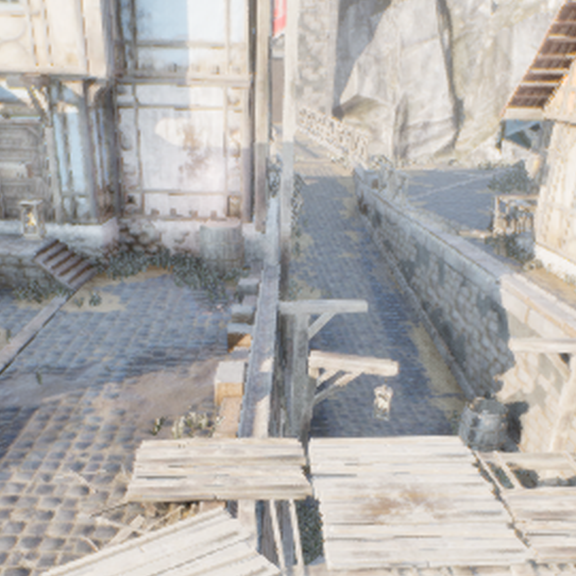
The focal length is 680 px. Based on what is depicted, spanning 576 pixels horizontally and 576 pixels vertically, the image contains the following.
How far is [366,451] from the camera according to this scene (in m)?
8.21

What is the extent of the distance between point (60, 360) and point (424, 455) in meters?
6.32

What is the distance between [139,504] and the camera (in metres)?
7.42

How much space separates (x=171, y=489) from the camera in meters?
7.26

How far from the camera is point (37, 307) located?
13.7m

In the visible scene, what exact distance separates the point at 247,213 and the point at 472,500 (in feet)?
35.1

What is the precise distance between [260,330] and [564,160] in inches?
366

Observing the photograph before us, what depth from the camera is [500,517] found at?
22.9 feet

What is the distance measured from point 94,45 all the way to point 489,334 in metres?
10.6

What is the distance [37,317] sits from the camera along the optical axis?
12.9 m

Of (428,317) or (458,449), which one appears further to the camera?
(428,317)

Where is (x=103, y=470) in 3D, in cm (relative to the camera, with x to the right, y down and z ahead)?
(-227, 227, 805)

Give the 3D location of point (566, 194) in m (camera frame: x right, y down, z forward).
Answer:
(6.69, -2.04, 17.25)

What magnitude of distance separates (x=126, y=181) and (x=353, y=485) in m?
11.2

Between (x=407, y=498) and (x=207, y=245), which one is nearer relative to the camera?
(x=407, y=498)

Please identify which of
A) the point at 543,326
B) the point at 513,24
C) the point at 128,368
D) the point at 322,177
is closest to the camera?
the point at 128,368

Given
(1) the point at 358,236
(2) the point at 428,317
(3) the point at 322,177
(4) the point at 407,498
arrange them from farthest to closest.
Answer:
(3) the point at 322,177
(1) the point at 358,236
(2) the point at 428,317
(4) the point at 407,498

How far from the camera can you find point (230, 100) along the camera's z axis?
16137 mm

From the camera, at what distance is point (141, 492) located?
23.6 feet

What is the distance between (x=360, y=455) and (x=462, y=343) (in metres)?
10.7

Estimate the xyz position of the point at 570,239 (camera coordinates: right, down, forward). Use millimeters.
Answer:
(6757, -986, 16935)

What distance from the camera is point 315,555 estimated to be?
1108 cm

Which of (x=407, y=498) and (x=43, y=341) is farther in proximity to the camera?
(x=43, y=341)
